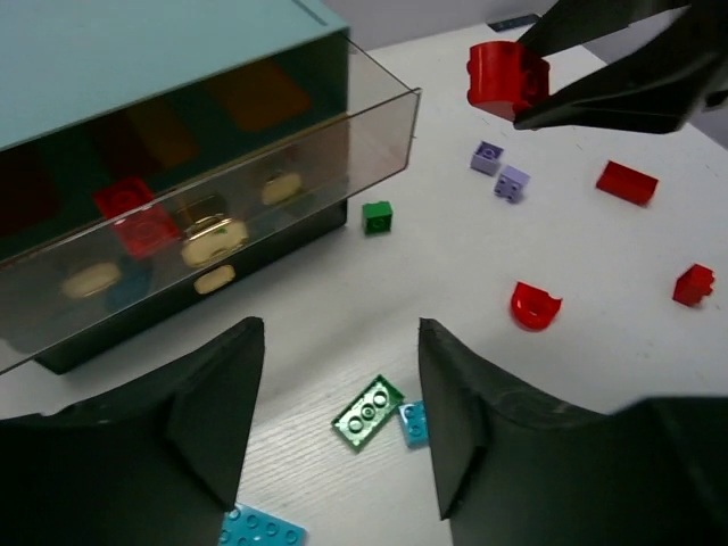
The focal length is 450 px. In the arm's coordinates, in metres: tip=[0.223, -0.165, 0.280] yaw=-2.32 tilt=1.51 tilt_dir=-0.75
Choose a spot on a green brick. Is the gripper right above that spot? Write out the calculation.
Green brick: pixel (366, 411)
Spot straight below the gripper: (332, 487)
Error right in the picture ≈ 0.028 m
Error up in the picture ≈ 0.063 m
Picture right, in the arm's axes = (cos(yaw), sin(yaw)) = (cos(-2.32), sin(-2.32)) = (-0.681, -0.732)
Picture up, in the arm's axes = (-sin(yaw), cos(yaw)) = (0.732, -0.681)
Move = error right × picture right + error up × picture up = 0.028 × (-0.681, -0.732) + 0.063 × (0.732, -0.681) = (0.027, -0.063) m
New position = tip + move = (0.223, -0.165) + (0.027, -0.063) = (0.250, -0.228) m
Distance to move = √(0.027² + (-0.063)²) = 0.069 m
Lined up (within 0.02 m)? 0.069 ≥ 0.02, so no
